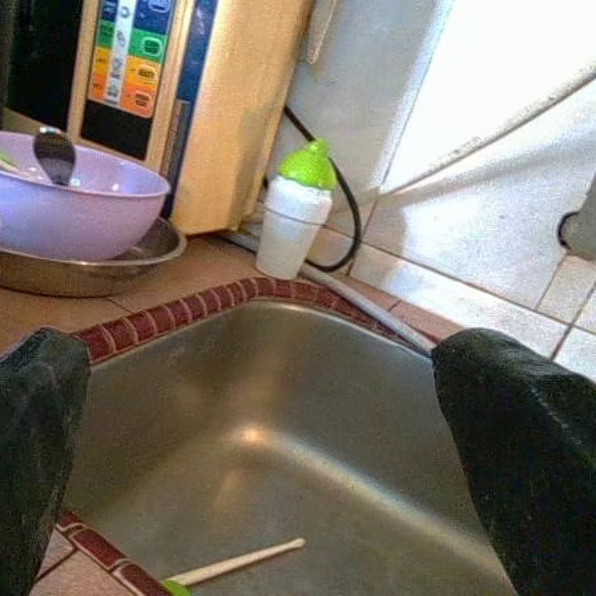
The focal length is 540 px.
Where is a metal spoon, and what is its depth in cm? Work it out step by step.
Pixel: (53, 149)
Opposite edges: (36, 156), (75, 156)
Size in the image = 75 - 36 = 39 px
True size ≈ 2.3 cm
Distance from the camera = focal length · true size / size in the image = 540 · 2.3 / 39 = 31.8 cm
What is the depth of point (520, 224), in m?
0.438
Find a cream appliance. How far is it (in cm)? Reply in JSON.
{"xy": [181, 80], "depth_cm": 38.1}
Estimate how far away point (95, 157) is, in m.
0.398
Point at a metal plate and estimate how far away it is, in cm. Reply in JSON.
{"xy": [29, 273], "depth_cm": 28.8}
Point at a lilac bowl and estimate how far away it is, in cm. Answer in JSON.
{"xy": [92, 220], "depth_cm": 30.0}
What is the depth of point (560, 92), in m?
0.359
